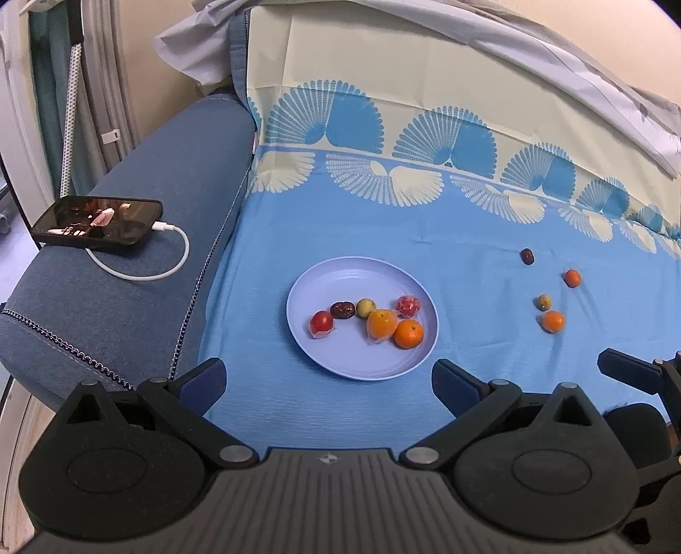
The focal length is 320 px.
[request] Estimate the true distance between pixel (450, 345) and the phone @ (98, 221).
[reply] 17.8 inches
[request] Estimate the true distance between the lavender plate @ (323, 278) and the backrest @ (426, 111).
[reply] 18.9 inches
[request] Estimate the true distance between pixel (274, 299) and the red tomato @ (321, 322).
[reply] 3.4 inches
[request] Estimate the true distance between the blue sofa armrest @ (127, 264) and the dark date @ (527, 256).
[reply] 25.1 inches
